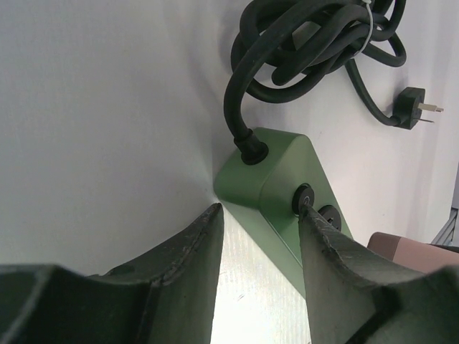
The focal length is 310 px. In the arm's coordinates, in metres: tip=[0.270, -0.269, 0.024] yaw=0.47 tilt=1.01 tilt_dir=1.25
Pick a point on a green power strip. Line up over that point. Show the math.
Green power strip: at (256, 188)
Where the gripper would land: (260, 209)
Offset right in the image ≈ -0.009 m
Offset up in the image ≈ 0.015 m
Image right, in the arm's axes = (cos(yaw), sin(yaw)) = (cos(0.47), sin(0.47)) = (0.892, 0.453)
Image up, in the arm's axes = (-sin(yaw), cos(yaw)) = (-0.453, 0.892)
Move = offset right × image right + offset up × image up = -0.009 × (0.892, 0.453) + 0.015 × (-0.453, 0.892) = (-0.015, 0.009) m
Target = tip + move = (0.270, -0.269) + (-0.015, 0.009) = (0.255, -0.260) m
Length of the move = √((-0.015)² + 0.009²) = 0.017 m
Lined up to begin with (within 0.02 m)? 0.017 < 0.02, so yes
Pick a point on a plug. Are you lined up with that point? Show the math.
Plug: at (408, 105)
Where the gripper would land: (260, 209)
Offset right in the image ≈ 0.210 m
Offset up in the image ≈ 0.044 m
Image right, in the arm's axes = (cos(yaw), sin(yaw)) = (cos(0.47), sin(0.47)) = (0.892, 0.453)
Image up, in the arm's axes = (-sin(yaw), cos(yaw)) = (-0.453, 0.892)
Move = offset right × image right + offset up × image up = 0.210 × (0.892, 0.453) + 0.044 × (-0.453, 0.892) = (0.167, 0.134) m
Target = tip + move = (0.270, -0.269) + (0.167, 0.134) = (0.437, -0.135) m
Length of the move = √(0.167² + 0.134²) = 0.214 m
Lined up (within 0.02 m)? 0.214 ≥ 0.02, so no
